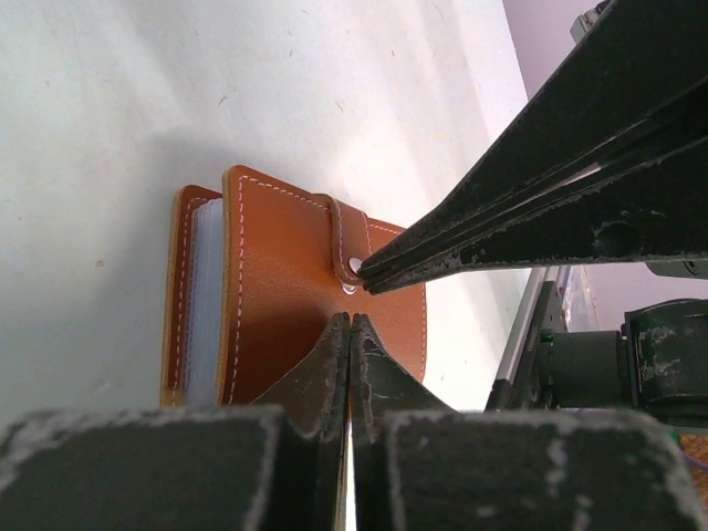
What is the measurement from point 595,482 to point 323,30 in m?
0.222

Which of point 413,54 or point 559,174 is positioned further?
point 413,54

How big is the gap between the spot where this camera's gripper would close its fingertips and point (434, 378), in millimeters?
125

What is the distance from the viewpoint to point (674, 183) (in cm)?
7.6

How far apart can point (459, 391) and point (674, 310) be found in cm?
17.7

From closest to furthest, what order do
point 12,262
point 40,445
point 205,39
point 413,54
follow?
point 40,445
point 12,262
point 205,39
point 413,54

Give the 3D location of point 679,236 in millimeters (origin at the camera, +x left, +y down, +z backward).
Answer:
(-55, -5, -79)

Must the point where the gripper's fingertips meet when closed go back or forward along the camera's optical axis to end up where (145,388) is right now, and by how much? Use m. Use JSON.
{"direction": "back", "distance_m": 0.026}

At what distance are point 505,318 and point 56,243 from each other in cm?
32.0

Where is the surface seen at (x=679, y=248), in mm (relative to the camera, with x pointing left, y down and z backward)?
(-55, -3, -80)

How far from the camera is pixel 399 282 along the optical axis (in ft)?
0.454

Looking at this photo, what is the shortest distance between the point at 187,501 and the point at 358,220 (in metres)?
0.137

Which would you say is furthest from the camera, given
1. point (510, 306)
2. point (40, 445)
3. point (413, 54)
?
point (510, 306)

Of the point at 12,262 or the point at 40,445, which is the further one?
the point at 12,262

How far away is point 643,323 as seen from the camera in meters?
0.347

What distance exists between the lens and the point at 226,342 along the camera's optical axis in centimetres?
11.3

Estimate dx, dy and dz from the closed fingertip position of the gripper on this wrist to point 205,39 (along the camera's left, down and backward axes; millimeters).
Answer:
(48, -93, -7)

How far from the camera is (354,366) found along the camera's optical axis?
0.328 ft

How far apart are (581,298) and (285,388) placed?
1.972 feet

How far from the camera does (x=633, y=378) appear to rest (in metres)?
0.347

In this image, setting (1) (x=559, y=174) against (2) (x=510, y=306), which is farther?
(2) (x=510, y=306)

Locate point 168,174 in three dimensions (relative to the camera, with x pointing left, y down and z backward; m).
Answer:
(0.054, -0.027, -0.138)

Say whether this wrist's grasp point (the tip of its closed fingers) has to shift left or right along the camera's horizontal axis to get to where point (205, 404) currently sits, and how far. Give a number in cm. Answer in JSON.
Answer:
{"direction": "left", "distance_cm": 3.9}

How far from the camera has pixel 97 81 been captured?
0.407ft

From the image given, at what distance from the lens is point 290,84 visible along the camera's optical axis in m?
0.190

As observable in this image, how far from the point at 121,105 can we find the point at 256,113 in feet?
0.172

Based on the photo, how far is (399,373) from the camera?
0.095 meters
